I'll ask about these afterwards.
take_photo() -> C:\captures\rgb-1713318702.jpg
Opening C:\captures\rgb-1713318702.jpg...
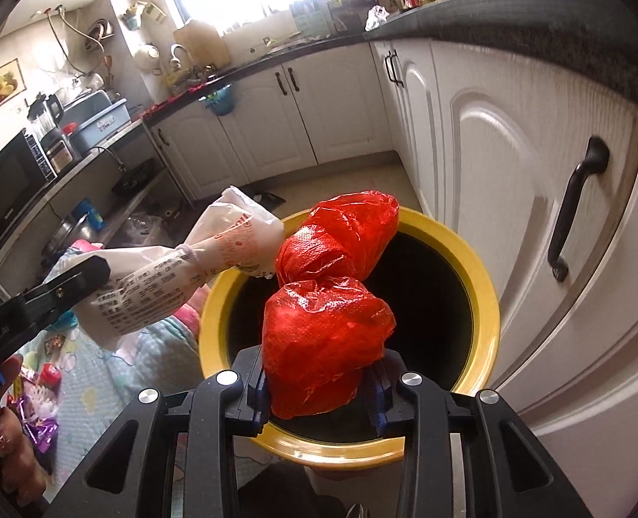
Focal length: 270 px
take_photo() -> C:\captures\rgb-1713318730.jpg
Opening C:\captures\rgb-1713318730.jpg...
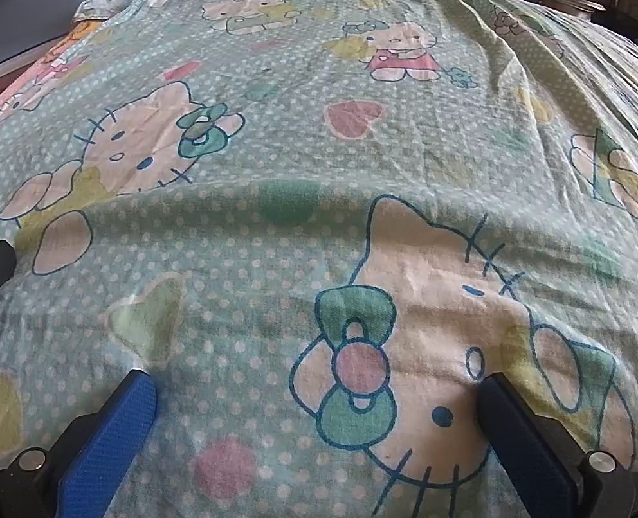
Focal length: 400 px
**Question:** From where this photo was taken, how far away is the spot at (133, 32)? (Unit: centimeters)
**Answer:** 28.3

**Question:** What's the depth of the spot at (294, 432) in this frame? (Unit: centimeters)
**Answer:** 9.5

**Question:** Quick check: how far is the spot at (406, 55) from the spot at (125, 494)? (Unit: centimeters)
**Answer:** 27.2

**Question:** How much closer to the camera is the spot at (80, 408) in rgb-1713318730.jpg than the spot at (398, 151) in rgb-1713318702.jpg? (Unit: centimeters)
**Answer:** 105.3

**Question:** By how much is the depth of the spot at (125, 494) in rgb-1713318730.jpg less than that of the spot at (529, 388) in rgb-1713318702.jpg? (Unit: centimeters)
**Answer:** 12.6

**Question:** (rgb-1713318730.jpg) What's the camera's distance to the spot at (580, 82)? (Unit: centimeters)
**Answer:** 24.0

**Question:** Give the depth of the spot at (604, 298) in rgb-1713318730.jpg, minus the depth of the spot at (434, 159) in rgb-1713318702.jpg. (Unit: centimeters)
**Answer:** -43.1

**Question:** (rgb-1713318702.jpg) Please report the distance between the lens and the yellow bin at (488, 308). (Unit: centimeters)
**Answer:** 18.2

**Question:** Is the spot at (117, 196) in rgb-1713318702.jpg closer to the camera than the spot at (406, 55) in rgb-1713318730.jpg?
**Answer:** No.

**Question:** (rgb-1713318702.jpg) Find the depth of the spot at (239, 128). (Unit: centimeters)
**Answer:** 120.7

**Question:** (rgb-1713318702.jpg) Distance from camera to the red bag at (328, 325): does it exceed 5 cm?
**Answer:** Yes.

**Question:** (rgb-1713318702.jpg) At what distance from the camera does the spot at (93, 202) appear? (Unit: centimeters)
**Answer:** 110.9

